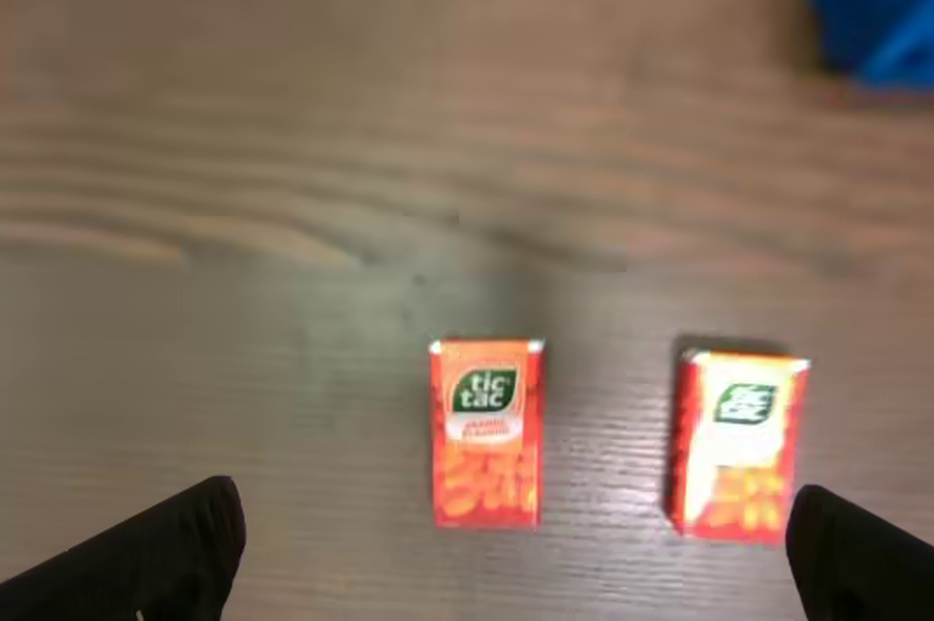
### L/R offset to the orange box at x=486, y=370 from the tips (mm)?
11 millimetres left.

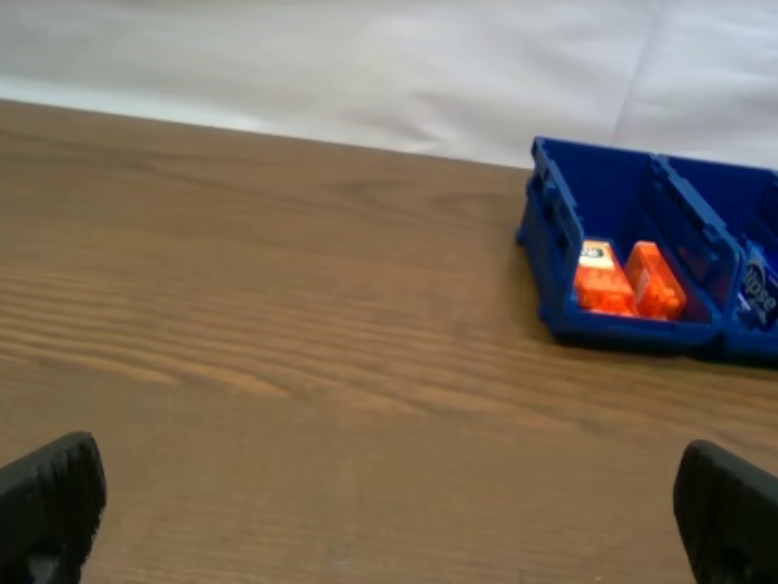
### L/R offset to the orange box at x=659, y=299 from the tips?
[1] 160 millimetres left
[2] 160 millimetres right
[2]

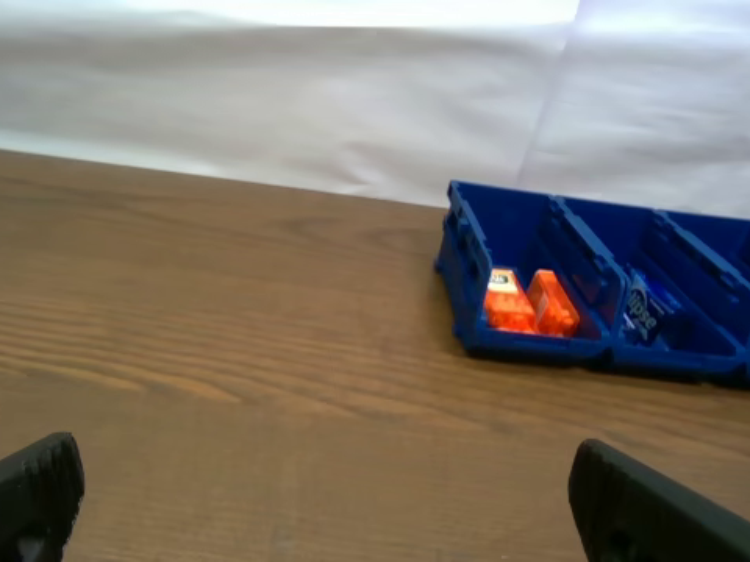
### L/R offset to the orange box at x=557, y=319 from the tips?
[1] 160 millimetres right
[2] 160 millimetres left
[1]

